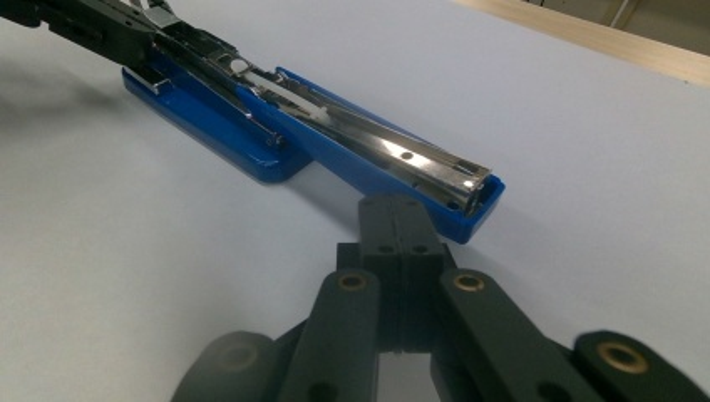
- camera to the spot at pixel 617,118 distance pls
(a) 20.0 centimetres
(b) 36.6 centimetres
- a
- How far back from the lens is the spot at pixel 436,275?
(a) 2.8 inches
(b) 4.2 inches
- a
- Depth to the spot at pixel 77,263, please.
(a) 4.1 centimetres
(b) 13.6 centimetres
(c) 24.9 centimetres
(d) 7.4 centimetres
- b
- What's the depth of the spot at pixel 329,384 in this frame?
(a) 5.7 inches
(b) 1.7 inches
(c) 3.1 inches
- b
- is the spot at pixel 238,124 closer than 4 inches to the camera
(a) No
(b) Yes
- a
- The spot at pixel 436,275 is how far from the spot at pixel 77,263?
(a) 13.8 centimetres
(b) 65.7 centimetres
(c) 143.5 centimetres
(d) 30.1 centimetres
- a
